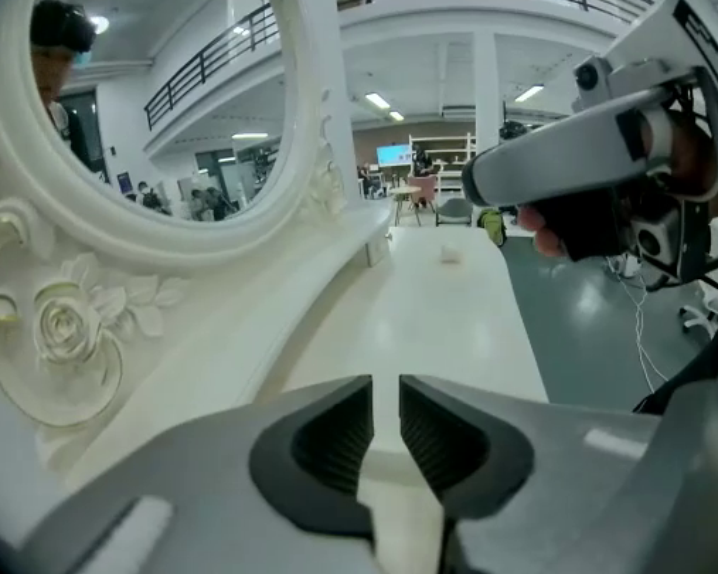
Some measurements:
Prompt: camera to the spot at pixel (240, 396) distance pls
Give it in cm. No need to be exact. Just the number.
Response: 16

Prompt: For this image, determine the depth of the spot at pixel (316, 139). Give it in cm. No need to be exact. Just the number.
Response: 40

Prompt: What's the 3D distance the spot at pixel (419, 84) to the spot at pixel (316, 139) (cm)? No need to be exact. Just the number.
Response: 429

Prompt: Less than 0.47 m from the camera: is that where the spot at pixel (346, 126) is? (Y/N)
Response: N

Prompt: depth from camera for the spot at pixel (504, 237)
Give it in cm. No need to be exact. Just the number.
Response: 214

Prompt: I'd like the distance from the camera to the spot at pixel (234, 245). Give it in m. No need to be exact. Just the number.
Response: 0.26

